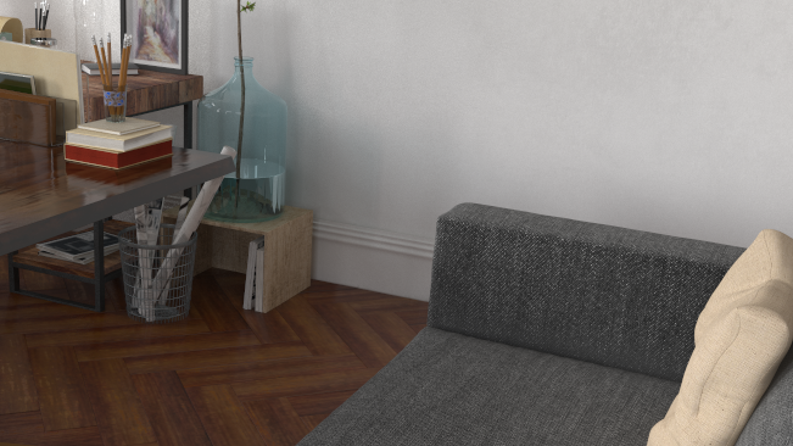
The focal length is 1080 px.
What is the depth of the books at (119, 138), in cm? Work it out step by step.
Endpoints: (66, 139), (172, 133)
Real size ≈ 26.1 cm
Apparent size = sqrt((172 - 66)^2 + (139 - 133)^2) = 106 px
Distance = focal length * real size / apparent size = 1080 * 26.1 / 106 = 265.9 cm
